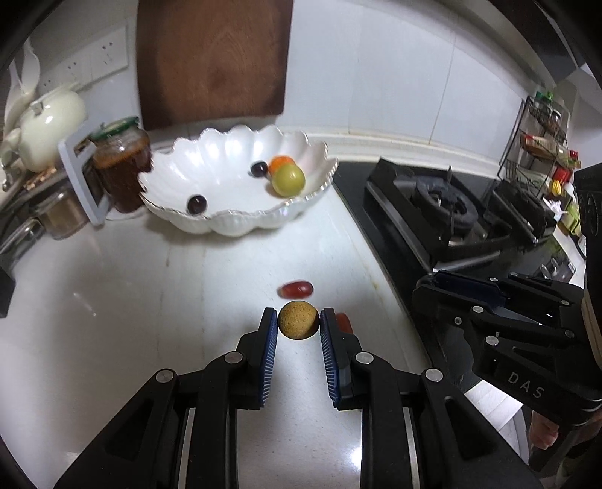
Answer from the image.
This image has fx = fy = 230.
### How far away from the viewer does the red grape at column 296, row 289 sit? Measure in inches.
Close to 8.9 inches.

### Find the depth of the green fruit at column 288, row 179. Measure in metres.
About 0.305 metres.

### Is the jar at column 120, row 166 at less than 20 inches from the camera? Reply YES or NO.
YES

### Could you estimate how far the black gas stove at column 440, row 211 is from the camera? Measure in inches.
10.9 inches or so.

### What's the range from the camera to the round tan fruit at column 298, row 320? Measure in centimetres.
Maybe 11.6 centimetres.

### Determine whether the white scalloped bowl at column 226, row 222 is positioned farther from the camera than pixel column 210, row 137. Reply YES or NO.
NO

